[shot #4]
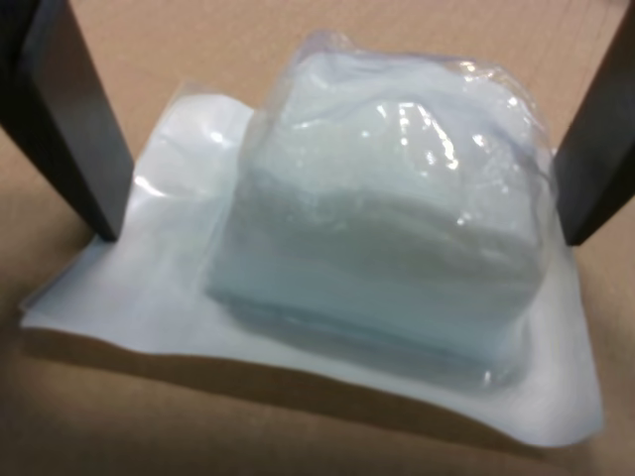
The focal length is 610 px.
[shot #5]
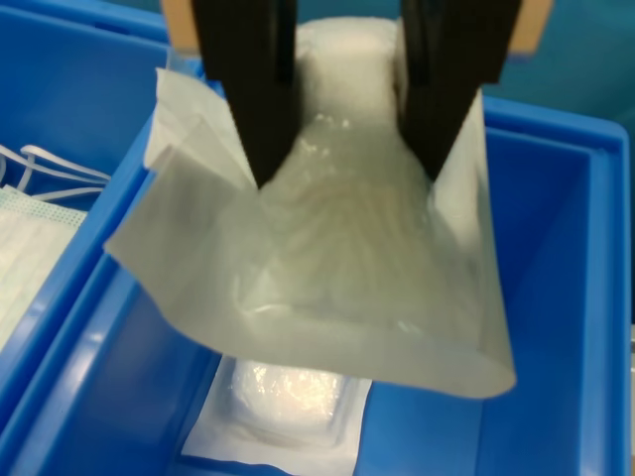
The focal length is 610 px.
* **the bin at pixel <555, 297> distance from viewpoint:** 23.5 centimetres
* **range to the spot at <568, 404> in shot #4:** 9.4 centimetres
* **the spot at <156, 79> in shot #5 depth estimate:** 26.7 centimetres
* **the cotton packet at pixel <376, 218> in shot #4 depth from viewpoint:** 8.8 centimetres
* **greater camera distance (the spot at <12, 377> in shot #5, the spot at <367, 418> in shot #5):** the spot at <367, 418> in shot #5
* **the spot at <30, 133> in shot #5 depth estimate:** 31.6 centimetres
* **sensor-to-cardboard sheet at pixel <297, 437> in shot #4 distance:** 8.7 centimetres
